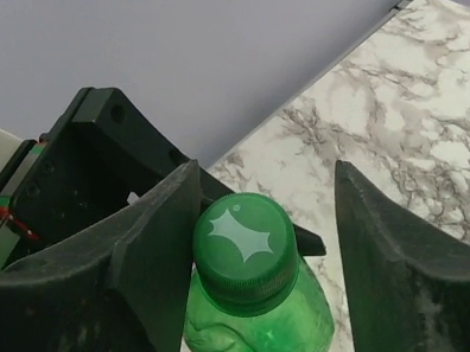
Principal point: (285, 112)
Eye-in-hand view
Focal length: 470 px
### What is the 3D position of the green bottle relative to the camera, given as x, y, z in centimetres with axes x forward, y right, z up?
(16.1, -0.8, -7.9)

